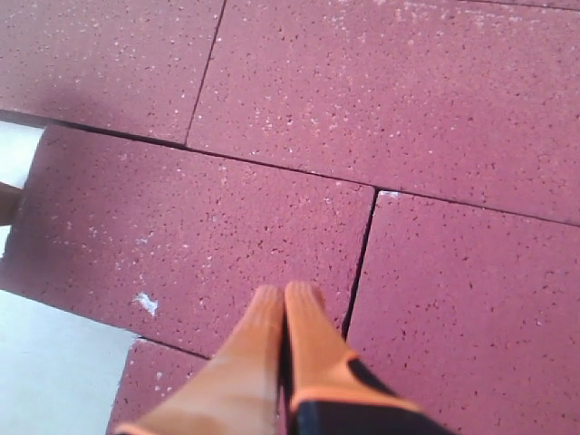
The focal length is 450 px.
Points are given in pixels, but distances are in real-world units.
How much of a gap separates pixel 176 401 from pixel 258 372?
0.014m

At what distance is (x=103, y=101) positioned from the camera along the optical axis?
0.319 metres

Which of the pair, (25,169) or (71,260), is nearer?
(71,260)

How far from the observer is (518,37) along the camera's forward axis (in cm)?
25.5

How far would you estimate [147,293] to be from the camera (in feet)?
0.926

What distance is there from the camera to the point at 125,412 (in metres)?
0.264

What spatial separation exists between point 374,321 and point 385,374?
0.027 m

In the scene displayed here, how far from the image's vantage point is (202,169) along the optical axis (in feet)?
0.949

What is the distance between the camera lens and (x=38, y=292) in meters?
0.301

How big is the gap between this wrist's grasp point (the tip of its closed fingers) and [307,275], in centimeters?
14.0

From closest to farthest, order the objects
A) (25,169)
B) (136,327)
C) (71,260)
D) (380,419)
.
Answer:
(380,419) → (136,327) → (71,260) → (25,169)

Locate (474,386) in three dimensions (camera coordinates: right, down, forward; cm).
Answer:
(9.3, 9.5, 22.7)

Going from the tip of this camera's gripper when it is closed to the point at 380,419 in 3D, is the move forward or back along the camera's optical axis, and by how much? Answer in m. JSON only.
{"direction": "back", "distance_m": 0.058}

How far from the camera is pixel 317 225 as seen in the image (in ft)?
0.863

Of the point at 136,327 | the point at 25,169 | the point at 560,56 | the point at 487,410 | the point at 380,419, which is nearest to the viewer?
the point at 380,419

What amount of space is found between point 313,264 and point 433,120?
4.26 inches

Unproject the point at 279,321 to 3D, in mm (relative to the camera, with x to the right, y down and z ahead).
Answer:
(-2, 26, 94)

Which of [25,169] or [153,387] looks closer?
[153,387]

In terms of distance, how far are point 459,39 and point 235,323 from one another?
212mm

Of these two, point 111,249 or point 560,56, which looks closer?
point 560,56

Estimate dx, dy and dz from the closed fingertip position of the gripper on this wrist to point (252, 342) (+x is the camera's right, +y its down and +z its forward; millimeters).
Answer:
(-6, -4, -35)

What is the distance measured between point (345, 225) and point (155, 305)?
129 millimetres

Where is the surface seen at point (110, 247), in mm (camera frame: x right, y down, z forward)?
(-117, 33, 295)

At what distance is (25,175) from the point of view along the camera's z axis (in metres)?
0.337

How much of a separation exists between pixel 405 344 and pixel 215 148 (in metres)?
0.164

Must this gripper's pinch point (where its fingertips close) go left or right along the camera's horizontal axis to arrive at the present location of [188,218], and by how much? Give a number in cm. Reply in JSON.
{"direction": "left", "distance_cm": 6.4}

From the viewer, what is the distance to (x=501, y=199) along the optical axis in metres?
0.240
